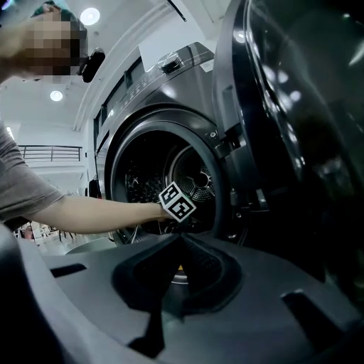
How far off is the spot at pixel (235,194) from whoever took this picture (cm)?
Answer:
12.7 cm
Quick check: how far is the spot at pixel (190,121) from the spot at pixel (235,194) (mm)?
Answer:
152 mm
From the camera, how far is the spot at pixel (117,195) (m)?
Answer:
0.378 m
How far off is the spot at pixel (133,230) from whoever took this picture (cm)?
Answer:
36.6 cm
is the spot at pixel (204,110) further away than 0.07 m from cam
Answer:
yes
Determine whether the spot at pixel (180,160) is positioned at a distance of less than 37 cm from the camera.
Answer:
no
